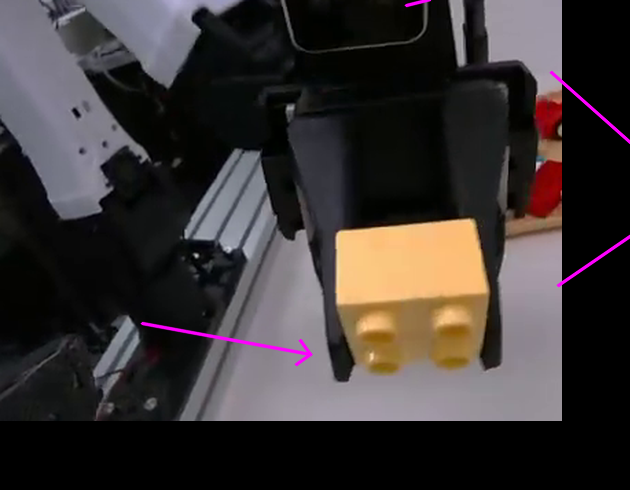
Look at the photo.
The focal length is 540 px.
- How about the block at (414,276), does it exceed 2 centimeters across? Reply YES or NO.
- YES
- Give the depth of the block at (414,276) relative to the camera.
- 11.4 centimeters
